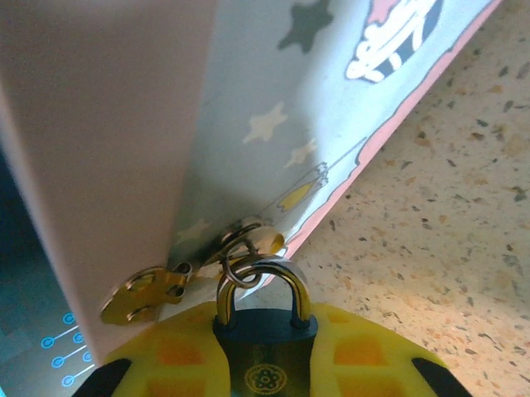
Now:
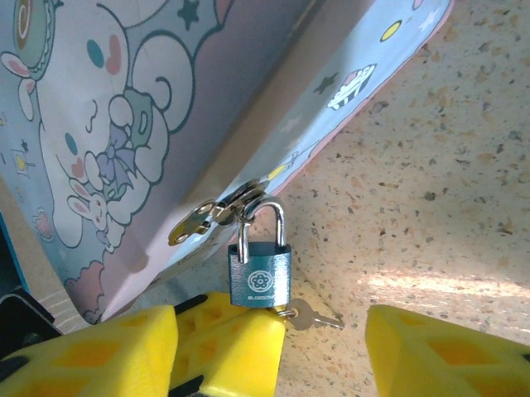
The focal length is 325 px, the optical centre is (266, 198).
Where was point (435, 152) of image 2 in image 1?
out of view
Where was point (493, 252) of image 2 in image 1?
out of view
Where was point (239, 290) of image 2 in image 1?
moved
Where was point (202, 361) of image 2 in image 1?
out of view
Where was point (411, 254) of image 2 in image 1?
out of view
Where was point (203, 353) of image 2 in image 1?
out of view
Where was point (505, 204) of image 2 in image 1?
out of view
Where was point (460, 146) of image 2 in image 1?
out of view
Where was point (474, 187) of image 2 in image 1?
out of view
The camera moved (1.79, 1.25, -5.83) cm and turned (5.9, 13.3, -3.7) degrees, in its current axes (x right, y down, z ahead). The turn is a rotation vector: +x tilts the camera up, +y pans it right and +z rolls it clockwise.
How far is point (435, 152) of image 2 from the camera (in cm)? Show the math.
Match in image 1: out of view, so can't triangulate
Estimated depth ≈ 11.0 cm
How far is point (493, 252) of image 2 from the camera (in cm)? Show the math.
Match in image 1: out of view, so can't triangulate
Estimated depth ≈ 10.7 cm
